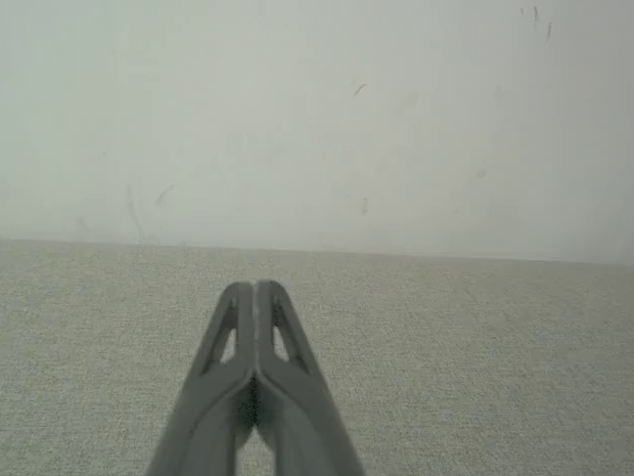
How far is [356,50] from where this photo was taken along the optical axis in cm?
49.2

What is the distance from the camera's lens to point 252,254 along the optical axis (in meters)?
0.41

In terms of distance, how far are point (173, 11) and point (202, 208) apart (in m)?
0.21

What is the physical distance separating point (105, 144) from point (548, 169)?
19.10 inches

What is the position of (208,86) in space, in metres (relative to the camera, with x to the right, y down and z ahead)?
(-0.109, -0.151, 0.493)

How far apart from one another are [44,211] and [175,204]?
0.486 feet

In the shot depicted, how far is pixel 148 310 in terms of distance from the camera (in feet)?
1.06

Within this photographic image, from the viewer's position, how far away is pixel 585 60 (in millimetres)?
523

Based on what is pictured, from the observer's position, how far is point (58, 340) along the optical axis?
11.30 inches

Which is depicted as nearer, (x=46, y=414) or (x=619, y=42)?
(x=46, y=414)

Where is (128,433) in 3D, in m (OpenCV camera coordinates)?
(-0.089, 0.092, 0.232)

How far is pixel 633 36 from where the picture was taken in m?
0.52

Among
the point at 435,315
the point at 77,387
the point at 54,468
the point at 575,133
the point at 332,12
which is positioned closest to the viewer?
the point at 54,468

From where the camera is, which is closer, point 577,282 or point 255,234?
point 577,282

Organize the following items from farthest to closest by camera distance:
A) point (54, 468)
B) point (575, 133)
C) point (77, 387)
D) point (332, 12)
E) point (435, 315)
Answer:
1. point (575, 133)
2. point (332, 12)
3. point (435, 315)
4. point (77, 387)
5. point (54, 468)

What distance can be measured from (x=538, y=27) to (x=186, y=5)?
1.110 ft

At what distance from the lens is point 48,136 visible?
50.0cm

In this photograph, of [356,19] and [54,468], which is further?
[356,19]

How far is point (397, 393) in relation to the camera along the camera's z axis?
0.901 feet

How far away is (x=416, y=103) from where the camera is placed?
20.73 inches

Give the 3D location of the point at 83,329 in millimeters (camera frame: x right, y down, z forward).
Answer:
(-144, 56, 300)

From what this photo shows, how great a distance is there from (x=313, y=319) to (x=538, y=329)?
0.14 m

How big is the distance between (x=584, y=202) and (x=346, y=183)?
0.28 meters
